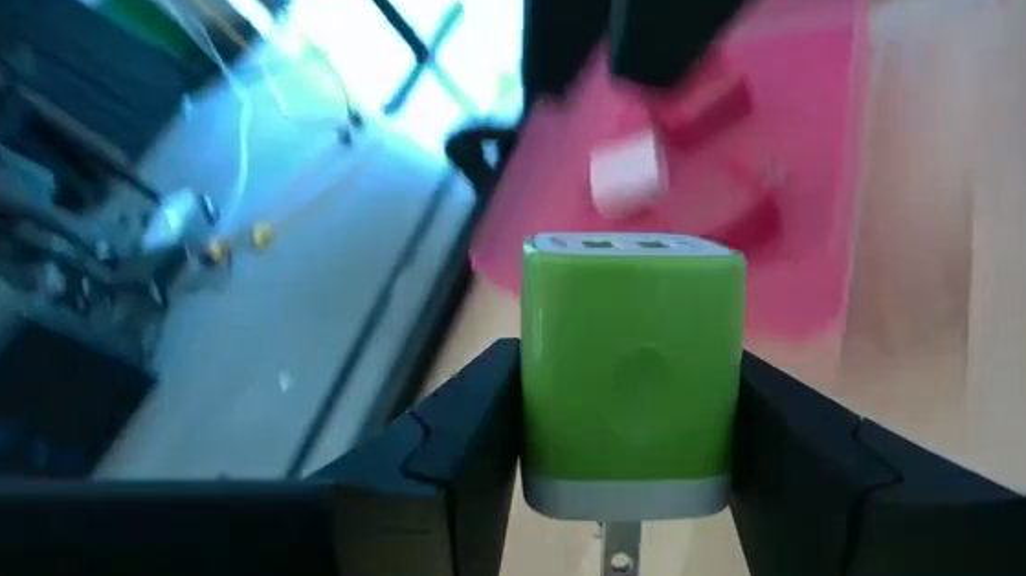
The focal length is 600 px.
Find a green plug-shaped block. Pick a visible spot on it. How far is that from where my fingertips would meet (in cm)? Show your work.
Where the fingertips would meet: pixel (613, 366), depth ≈ 11.0 cm
Green plug-shaped block: pixel (630, 340), depth ≈ 8.3 cm
Forward = object depth - fingertip depth = 8.3 - 11.0 = -2.7 cm
Right of the fingertips ≈ 0.0 cm
Down from the fingertips ≈ -0.8 cm
Total distance = sqrt(forward^2 + right^2 + down^2) = sqrt((-2.7)^2 + 0.0^2 + (-0.8)^2) = 2.8 cm
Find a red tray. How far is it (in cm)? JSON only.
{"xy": [801, 184], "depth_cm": 32.9}
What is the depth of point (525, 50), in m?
0.14
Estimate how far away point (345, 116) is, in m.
2.87
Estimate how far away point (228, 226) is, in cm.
287.3
